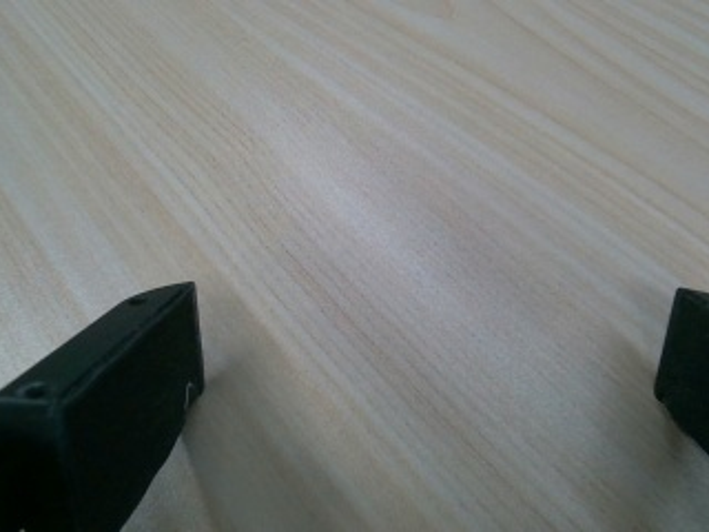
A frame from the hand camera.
Which has the lower depth value, point x=158, y=43 or point x=346, y=220?
(A) point x=346, y=220
(B) point x=158, y=43
A
Give me the depth of point x=340, y=182.
(A) 0.245 m
(B) 0.121 m
B
Give an estimate of the distance between point x=588, y=307 and point x=346, y=220.
(A) 0.058 m
(B) 0.201 m
(C) 0.108 m
A
i need the depth for point x=692, y=371
(A) 0.047 m
(B) 0.076 m
B
What distance separates point x=200, y=253 from the camera?
(A) 0.114 m
(B) 0.195 m
A
Is the gap between the camera and point x=588, y=307 smaller than 0.043 m?
(A) No
(B) Yes
A
For the log: distance between point x=696, y=397 and point x=158, y=43?
(A) 0.164 m
(B) 0.283 m
A
What's the camera depth reading for point x=696, y=397?
(A) 0.010 m
(B) 0.075 m
(C) 0.019 m
(D) 0.038 m
B
